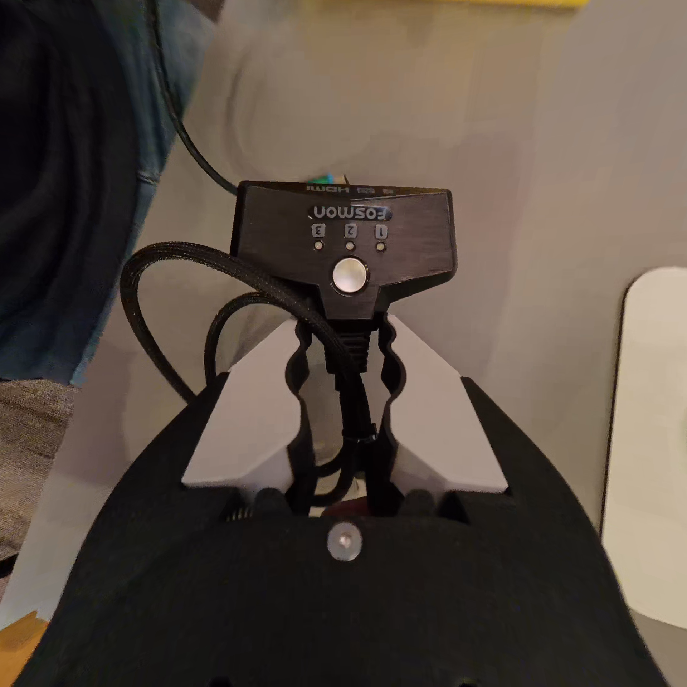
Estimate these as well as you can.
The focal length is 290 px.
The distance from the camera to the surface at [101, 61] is 29.4 centimeters.
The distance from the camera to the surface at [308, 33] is 28.1 centimeters.
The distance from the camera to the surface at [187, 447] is 6.9 centimeters.
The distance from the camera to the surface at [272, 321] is 24.2 centimeters.
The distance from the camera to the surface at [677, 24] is 23.5 centimeters.
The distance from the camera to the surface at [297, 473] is 7.6 centimeters.
